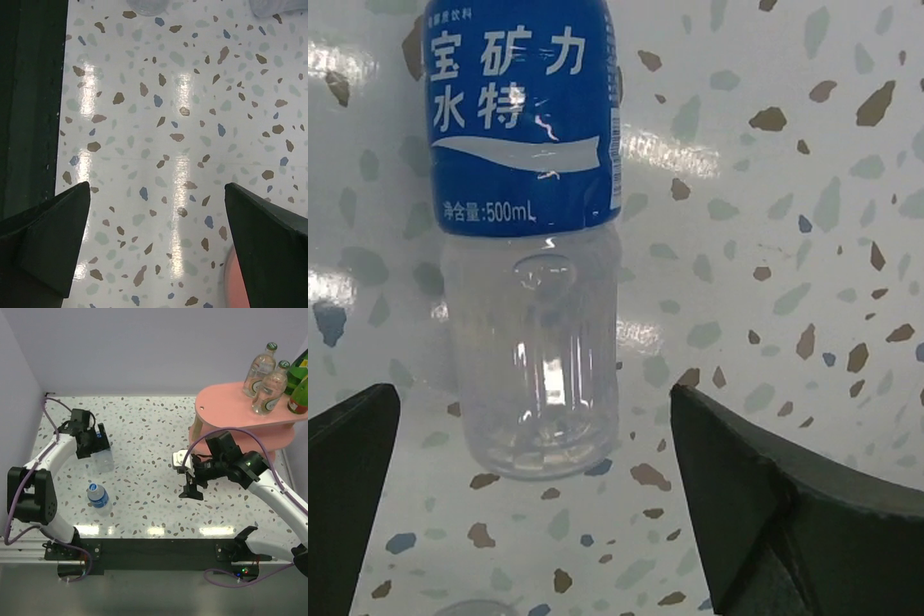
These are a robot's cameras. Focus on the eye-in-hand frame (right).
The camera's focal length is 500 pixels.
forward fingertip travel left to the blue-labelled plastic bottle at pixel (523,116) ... 5.6 cm.
